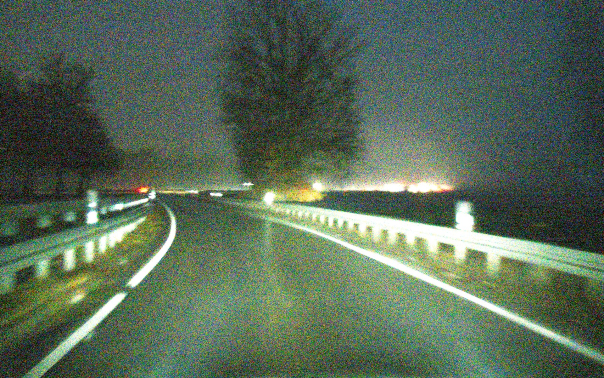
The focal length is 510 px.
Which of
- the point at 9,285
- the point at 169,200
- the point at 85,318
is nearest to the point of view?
the point at 85,318

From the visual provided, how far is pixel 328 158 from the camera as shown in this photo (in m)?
30.8

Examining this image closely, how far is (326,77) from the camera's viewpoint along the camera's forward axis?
134ft

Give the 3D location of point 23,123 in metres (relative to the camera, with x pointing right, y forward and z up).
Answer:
(-17.24, 30.85, 3.63)

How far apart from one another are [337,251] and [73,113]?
1074 inches

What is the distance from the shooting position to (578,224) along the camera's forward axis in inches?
407

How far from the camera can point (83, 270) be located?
9.47 meters

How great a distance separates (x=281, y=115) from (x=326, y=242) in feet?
66.5

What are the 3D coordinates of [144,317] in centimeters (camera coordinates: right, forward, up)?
(-199, 624, -154)

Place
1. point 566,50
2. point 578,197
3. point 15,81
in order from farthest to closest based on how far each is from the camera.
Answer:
point 15,81
point 578,197
point 566,50

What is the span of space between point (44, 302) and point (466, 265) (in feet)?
23.6

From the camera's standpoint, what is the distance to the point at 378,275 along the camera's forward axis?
29.7 feet

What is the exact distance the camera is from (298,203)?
3421 centimetres

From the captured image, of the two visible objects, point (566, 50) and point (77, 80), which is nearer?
point (566, 50)

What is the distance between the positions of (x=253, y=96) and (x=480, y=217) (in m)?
24.3

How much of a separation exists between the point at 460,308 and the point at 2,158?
136 feet

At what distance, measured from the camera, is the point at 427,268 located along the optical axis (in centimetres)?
976

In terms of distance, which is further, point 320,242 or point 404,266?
point 320,242

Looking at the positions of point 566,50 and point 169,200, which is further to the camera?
point 169,200

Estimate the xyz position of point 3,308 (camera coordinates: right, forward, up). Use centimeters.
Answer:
(-342, 574, -132)

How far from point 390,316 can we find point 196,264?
17.8ft

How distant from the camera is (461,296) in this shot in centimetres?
738

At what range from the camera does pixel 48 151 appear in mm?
31807
